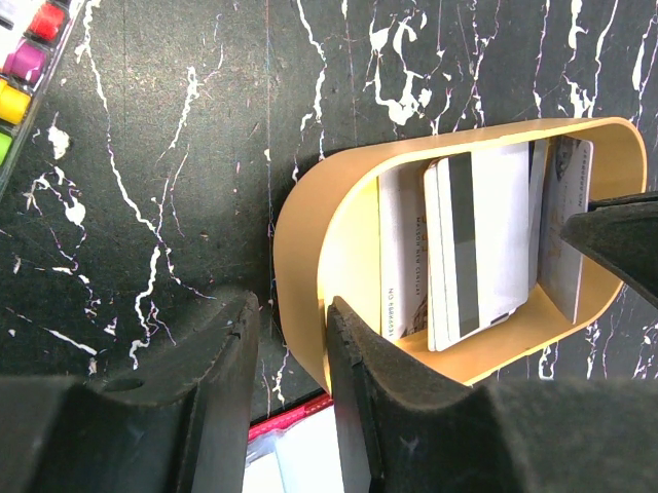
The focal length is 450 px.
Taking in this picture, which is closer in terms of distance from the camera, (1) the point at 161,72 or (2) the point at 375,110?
(1) the point at 161,72

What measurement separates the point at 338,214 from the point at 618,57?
0.757ft

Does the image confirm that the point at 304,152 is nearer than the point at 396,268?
Yes

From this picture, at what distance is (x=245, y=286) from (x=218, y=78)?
3.02 inches

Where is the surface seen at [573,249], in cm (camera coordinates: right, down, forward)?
(12.0, 0.1, 22.6)

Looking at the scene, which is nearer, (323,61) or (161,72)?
(161,72)

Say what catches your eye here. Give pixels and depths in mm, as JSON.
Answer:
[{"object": "orange oval tray", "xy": [299, 235], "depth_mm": 149}, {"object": "credit cards", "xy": [481, 241], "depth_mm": 203}]

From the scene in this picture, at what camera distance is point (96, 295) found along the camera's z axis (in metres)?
0.144

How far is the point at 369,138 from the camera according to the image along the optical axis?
0.188 meters

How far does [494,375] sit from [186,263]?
0.679ft

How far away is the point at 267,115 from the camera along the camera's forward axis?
16.2 cm

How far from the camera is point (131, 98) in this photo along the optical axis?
13.6cm

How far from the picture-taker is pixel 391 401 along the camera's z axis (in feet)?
0.200

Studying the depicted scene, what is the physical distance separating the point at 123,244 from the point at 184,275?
24mm

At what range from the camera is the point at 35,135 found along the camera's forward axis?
12.5 centimetres

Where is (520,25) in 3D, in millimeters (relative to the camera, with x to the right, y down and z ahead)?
(91, -106, 218)

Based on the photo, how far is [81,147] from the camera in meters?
0.132

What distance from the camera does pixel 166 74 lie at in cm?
14.0
